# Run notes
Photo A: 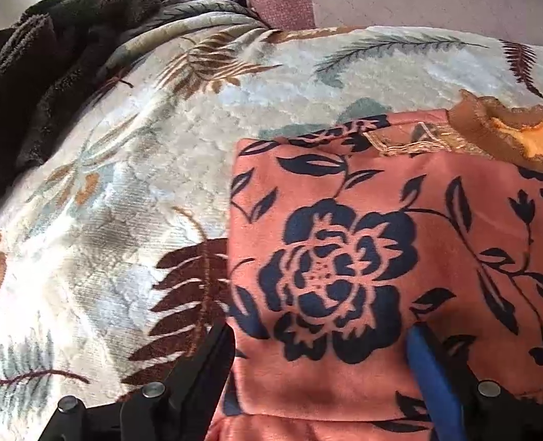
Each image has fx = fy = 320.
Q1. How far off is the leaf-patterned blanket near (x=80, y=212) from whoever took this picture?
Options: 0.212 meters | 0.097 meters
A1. 0.212 meters

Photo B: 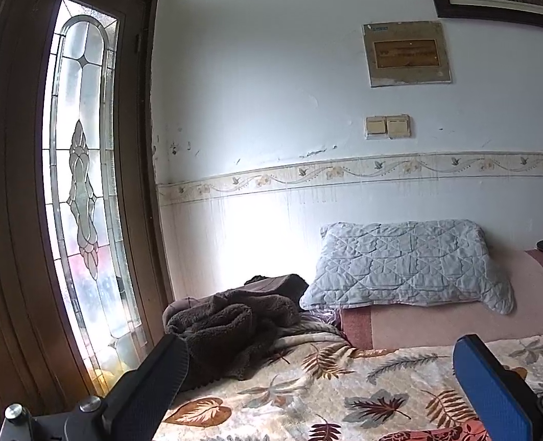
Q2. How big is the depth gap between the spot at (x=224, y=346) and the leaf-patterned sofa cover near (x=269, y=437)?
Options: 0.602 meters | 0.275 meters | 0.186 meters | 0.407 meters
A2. 0.275 meters

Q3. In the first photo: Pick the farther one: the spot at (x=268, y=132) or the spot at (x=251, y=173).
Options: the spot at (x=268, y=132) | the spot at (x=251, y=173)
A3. the spot at (x=268, y=132)

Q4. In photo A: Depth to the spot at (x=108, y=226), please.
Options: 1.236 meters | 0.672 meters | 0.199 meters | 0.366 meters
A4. 0.199 meters

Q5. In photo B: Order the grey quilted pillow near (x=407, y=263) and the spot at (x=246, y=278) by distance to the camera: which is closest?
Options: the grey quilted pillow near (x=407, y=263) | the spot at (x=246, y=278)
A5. the grey quilted pillow near (x=407, y=263)

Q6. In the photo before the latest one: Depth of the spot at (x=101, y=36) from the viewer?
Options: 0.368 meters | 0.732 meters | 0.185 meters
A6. 0.368 meters

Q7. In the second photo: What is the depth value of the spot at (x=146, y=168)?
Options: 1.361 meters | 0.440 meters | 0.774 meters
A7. 1.361 meters

